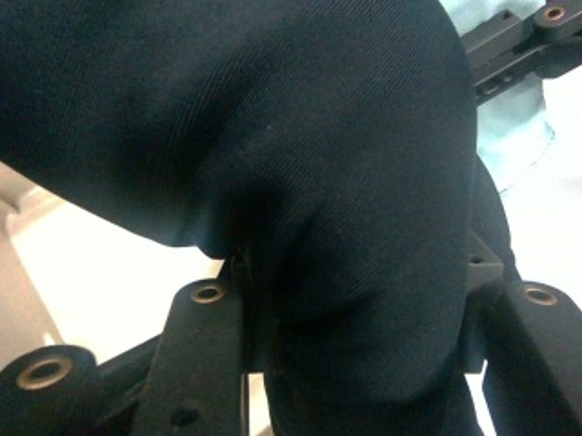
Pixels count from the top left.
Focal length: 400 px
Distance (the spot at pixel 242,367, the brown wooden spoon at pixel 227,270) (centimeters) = No brown wooden spoon visible
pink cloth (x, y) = Not found
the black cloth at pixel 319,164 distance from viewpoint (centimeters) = 5.9
